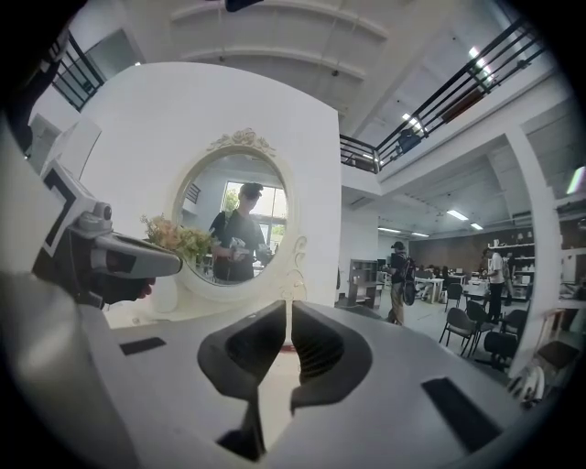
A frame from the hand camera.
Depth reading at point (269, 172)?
54.6 centimeters
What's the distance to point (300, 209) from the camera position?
53.6 centimeters
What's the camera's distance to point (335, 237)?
59.0 centimeters
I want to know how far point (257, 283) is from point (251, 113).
76.2 centimeters
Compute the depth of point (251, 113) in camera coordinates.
52.6 centimeters
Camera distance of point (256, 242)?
50.5 centimeters
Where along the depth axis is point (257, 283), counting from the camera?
46.3 centimeters
